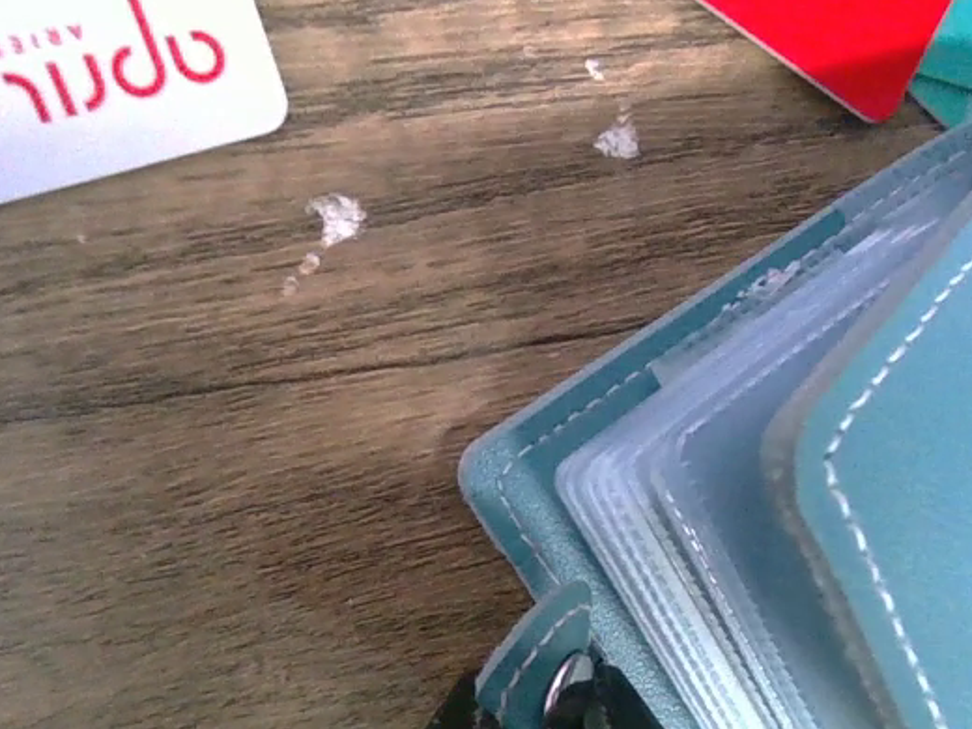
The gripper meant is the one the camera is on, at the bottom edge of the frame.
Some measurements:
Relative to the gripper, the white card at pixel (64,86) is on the left.
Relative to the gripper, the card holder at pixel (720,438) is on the right.
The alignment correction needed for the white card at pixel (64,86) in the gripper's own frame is 4.6 centimetres left and 7.3 centimetres up.
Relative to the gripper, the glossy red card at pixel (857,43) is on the right.
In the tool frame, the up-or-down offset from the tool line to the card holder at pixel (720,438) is 4.3 centimetres up.
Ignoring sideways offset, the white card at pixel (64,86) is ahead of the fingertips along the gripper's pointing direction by 0.6 centimetres.
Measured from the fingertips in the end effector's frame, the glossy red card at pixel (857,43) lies 3.8 centimetres right, 7.8 centimetres up and 2.7 centimetres forward.
